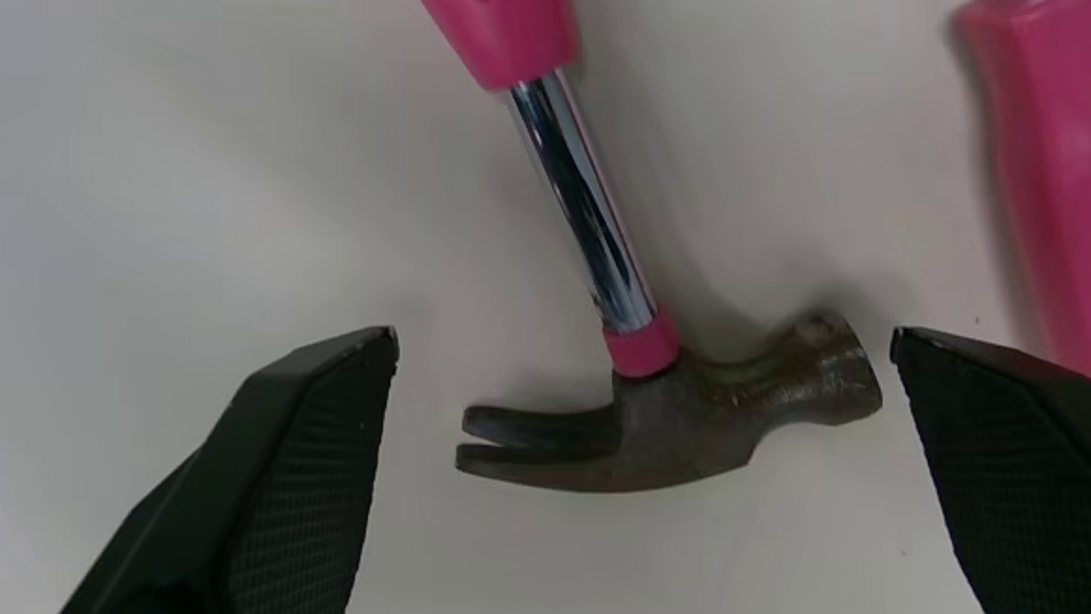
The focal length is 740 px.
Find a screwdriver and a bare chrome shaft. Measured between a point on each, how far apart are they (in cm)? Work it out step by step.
Screwdriver: at (1084, 177), depth ≈ 10.4 cm
Bare chrome shaft: at (541, 102), depth ≈ 9.9 cm
Offset in the image plane ≈ 7.8 cm
Depth offset = 10.4 - 9.9 = 0.5 cm
Straight-line distance = sqrt(offset in the image plane^2 + depth offset^2) = sqrt(7.8^2 + 0.5^2) = 7.8 cm
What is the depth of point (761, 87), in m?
0.110
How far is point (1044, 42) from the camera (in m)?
0.096
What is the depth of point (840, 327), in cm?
11.9
